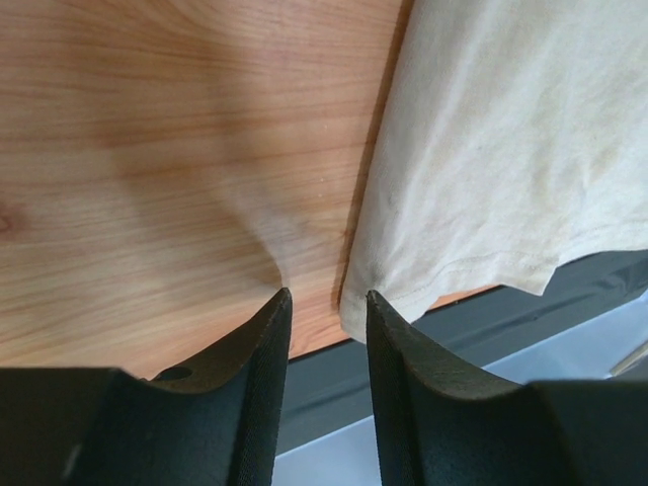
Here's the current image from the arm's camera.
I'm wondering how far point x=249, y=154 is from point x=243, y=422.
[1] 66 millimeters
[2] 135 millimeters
[1] 66 millimeters
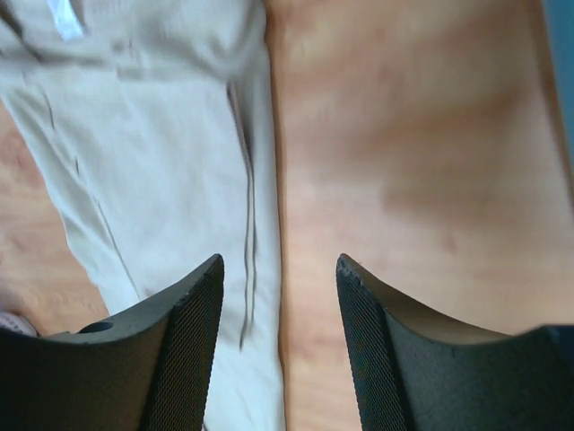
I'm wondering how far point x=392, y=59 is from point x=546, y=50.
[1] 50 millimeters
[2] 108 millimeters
[1] 50 millimeters
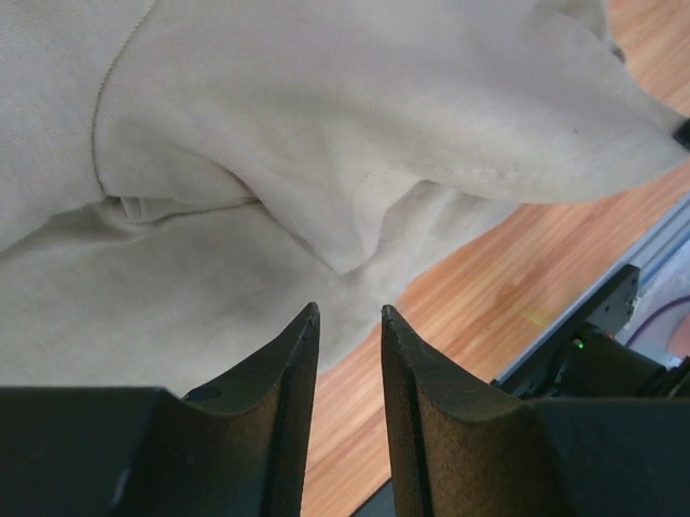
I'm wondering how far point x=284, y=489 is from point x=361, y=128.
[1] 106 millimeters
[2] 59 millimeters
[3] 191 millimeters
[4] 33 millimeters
[1] 106 millimeters
